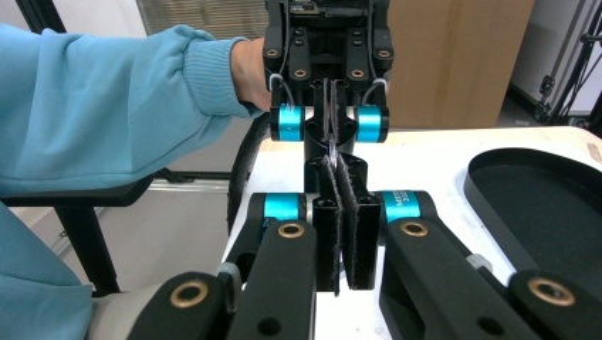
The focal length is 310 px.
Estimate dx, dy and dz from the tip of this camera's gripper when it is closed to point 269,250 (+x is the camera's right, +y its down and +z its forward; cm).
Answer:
(-1.5, 1.0, -4.9)

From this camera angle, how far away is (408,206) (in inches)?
3.34

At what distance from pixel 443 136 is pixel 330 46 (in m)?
0.42

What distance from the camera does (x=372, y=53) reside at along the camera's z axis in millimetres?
161

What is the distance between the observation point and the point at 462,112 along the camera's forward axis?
72.42 inches

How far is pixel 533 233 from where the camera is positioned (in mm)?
336

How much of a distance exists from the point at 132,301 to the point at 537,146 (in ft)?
2.23

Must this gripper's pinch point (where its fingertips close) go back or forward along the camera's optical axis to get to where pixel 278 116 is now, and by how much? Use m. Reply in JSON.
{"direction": "forward", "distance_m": 0.030}

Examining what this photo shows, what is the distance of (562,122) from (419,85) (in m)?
0.69

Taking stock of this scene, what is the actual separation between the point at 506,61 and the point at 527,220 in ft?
5.59

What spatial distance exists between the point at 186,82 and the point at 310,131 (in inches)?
7.80

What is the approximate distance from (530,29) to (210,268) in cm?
237.0

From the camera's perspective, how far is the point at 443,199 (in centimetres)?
39.7

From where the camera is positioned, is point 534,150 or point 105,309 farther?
point 105,309

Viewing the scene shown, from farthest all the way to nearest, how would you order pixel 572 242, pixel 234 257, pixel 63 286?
pixel 63 286, pixel 572 242, pixel 234 257

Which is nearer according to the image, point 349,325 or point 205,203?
point 349,325

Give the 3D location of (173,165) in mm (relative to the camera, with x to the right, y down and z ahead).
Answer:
(-771, -28, 1877)

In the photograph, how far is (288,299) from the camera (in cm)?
5.1

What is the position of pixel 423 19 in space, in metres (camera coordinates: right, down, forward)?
(0.632, -0.774, 1.572)

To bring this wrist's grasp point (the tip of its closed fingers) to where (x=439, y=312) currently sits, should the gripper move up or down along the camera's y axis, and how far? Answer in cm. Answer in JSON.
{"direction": "down", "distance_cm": 1.6}

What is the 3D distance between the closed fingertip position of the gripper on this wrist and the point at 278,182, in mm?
349

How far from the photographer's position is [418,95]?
179.4 centimetres

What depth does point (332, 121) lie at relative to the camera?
0.418 feet

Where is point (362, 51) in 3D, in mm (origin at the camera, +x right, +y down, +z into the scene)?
(32, -61, 160)

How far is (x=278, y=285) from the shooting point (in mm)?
54

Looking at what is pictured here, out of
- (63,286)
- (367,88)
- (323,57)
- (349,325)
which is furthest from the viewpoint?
(63,286)

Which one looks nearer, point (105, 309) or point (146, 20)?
point (105, 309)
